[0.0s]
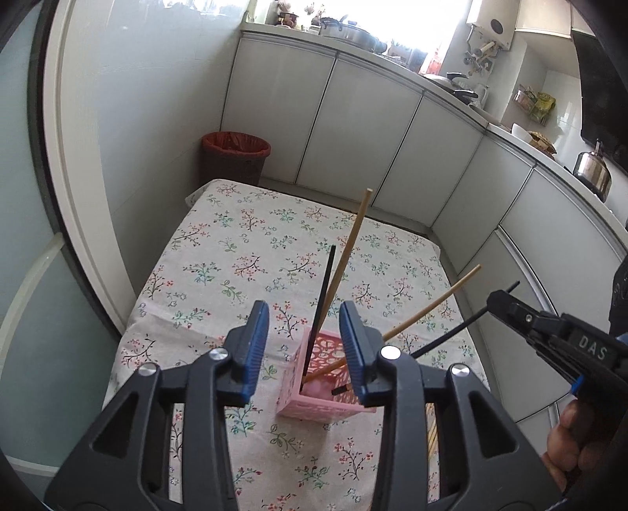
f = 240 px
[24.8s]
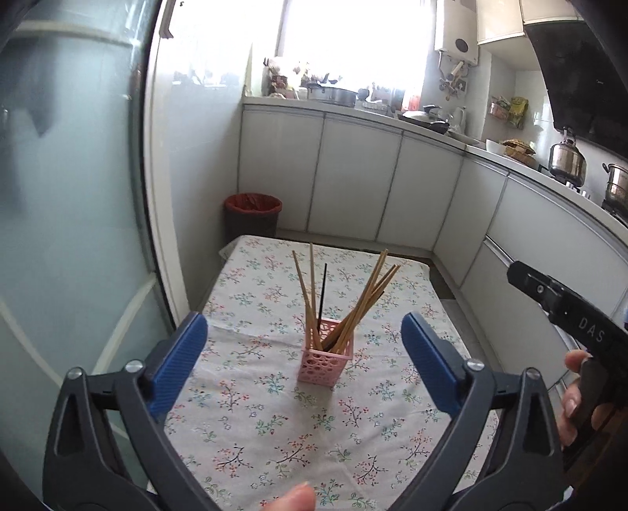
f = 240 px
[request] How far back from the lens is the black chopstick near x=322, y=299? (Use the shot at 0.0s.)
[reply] 0.191 meters.
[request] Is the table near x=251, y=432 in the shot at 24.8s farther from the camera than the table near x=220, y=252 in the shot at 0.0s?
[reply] No.
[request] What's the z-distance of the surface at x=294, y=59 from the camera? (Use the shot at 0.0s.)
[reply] 0.729 meters.
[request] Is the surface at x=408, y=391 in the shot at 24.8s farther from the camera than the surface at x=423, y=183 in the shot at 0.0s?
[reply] No.
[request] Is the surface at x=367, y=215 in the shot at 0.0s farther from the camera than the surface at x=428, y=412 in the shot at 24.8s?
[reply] Yes.
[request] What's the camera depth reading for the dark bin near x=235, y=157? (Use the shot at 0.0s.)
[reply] 0.725 meters.
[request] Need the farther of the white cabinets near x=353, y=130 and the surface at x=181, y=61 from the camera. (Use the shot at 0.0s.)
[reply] The white cabinets near x=353, y=130.
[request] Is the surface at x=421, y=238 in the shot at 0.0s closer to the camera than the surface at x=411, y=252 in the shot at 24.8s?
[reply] Yes.
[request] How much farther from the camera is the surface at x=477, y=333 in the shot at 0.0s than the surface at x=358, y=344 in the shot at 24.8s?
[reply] 0.302 meters.
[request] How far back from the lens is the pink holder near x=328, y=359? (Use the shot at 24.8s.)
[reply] 0.332 meters.
